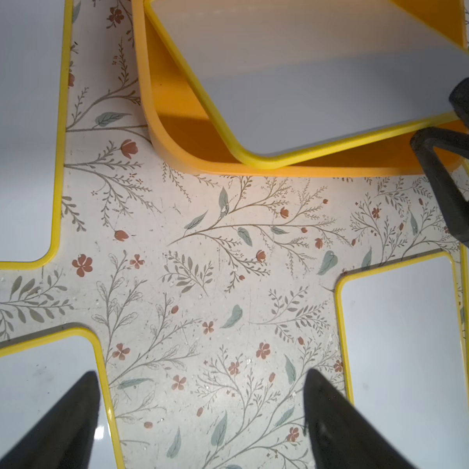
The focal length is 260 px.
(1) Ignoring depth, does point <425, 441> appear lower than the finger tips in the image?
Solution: Yes.
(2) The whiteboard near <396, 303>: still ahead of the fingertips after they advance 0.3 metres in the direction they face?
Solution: No.
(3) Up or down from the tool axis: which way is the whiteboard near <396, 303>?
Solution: Down.
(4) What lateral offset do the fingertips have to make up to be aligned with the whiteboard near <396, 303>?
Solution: 0.254 metres to the right.
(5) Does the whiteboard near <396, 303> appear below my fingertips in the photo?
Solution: No.
